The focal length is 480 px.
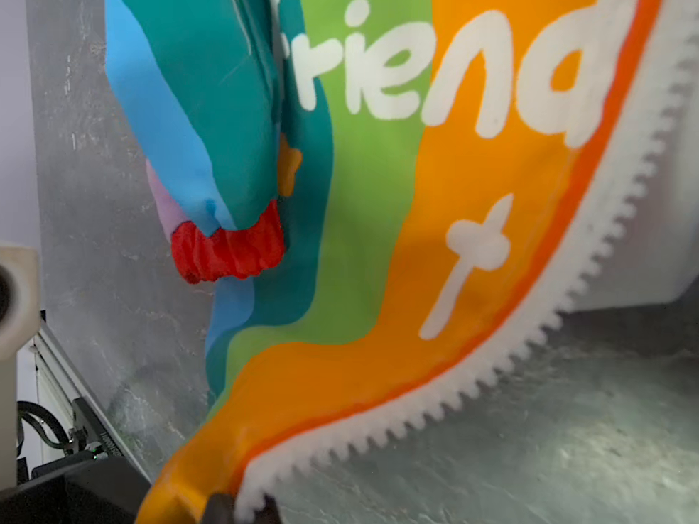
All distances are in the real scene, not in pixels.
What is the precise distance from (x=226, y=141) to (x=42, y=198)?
1.563 feet

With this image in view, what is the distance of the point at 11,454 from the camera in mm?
138

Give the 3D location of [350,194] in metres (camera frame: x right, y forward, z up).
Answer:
(-0.001, 0.141, 0.019)

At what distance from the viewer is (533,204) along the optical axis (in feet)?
0.36

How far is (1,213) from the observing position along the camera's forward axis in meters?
0.53

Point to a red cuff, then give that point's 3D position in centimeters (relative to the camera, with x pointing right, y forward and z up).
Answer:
(229, 250), at (-4.2, 16.0, 0.4)

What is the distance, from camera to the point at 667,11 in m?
0.09

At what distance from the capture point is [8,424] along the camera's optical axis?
136 millimetres

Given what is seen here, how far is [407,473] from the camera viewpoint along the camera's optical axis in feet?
0.57

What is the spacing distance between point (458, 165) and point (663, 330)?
5.4 cm

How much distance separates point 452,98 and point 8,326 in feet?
0.43

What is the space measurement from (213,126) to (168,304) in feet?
0.58

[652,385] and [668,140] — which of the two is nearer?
[668,140]

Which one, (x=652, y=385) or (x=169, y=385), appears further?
(x=169, y=385)

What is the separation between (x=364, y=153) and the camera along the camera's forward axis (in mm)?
135

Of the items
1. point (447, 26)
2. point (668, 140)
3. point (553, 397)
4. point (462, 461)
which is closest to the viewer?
point (668, 140)

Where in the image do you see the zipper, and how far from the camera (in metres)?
(573, 255), 0.104 metres

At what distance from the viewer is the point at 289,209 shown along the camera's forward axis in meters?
0.16

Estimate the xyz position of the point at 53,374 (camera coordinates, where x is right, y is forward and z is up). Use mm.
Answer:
(-374, 542, -135)
